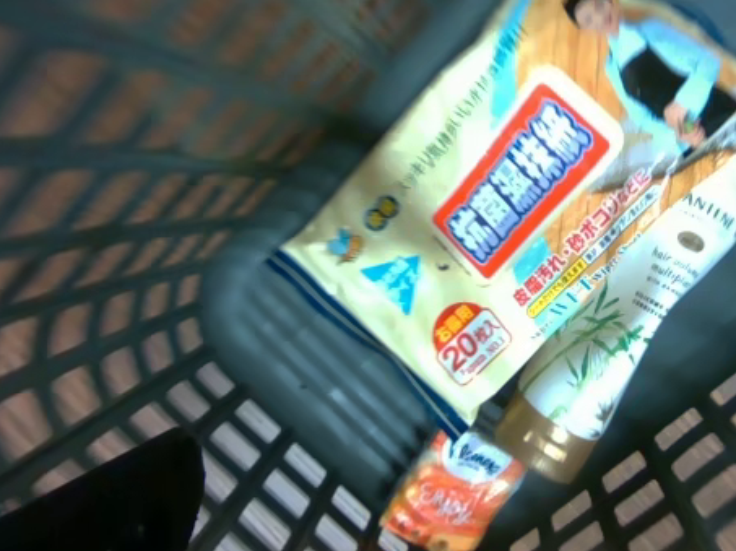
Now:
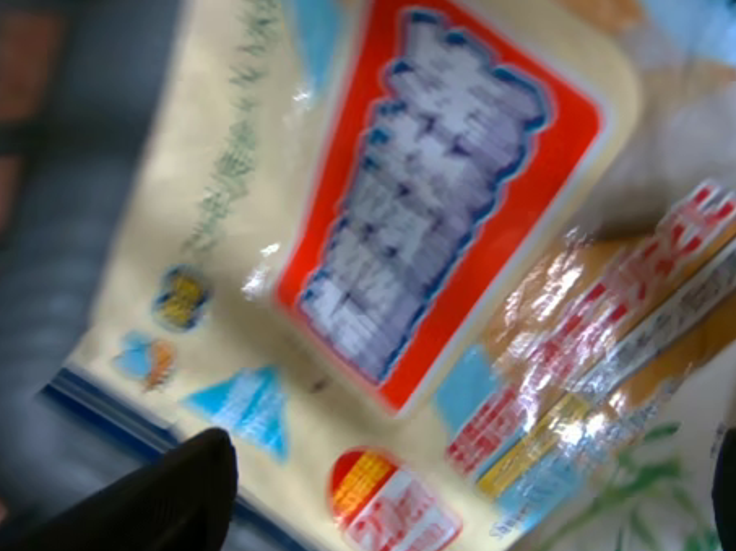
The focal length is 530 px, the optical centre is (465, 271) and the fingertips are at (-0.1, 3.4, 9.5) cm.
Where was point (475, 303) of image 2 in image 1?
[544, 219]
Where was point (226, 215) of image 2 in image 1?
[420, 174]
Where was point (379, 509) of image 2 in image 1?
[462, 338]
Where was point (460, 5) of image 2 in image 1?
[566, 101]
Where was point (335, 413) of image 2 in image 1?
[449, 284]
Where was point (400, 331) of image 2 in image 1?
[501, 235]
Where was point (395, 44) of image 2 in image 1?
[536, 110]
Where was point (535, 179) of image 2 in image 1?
[580, 168]
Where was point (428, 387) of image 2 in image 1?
[512, 261]
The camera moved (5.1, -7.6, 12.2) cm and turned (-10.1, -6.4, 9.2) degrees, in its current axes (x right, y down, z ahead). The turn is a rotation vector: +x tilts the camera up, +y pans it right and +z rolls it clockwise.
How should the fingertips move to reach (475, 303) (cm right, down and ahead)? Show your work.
Match in image 1: (544, 219)
Lens distortion: small
With the camera's turn undone = (544, 219) rotated by (10.1, 6.4, -9.2) degrees = (592, 102)
Parallax in y = 102 - 303 = -201 px
Pixels from centre = 102 - 271 = -169 px
Depth = (focal length * move down - pixels from centre * move ahead) / parallax = (530 * (-7.6) - (-169) * 12.2) / (-201) = (-4028 - (-2061.8)) / (-201) = -1966.2 / (-201) = 9.8 cm
Right of the camera = (x - centre x) * depth / focal length = (475 - 465) * 9.8 / 530 = 0.2 cm
Down from the camera = (y - centre y) * depth / focal length = (303 - 271) * 9.8 / 530 = 0.6 cm
From the fingertips = (right, down, depth) - fingertips = (0.2, 0.6, 9.8) - (-0.1, 3.4, 9.5) = (0.3, -2.8, 0.3) cm
Between the fingers? no
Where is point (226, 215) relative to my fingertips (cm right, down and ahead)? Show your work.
Match in image 1: (420, 174)
Lens distortion: small
With the camera's turn undone = (420, 174) rotated by (10.1, 6.4, -9.2) degrees = (455, 78)
Parallax in x = 455 - 226 = 229 px
Pixels from centre = 455 - 465 = -10 px
Depth = (focal length * move right - pixels from centre * move ahead) / parallax = (530 * 5.1 - (-10) * 12.2) / 229 = (2703 - (-122)) / 229 = 2825 / 229 = 12.3 cm
Right of the camera = (x - centre x) * depth / focal length = (226 - 465) * 12.3 / 530 = -5.5 cm
Down from the camera = (y - centre y) * depth / focal length = (215 - 271) * 12.3 / 530 = -1.3 cm
From the fingertips = (right, down, depth) - fingertips = (-5.5, -1.3, 12.3) - (-0.1, 3.4, 9.5) = (-5.4, -4.7, 2.8) cm
Between the fingers? no
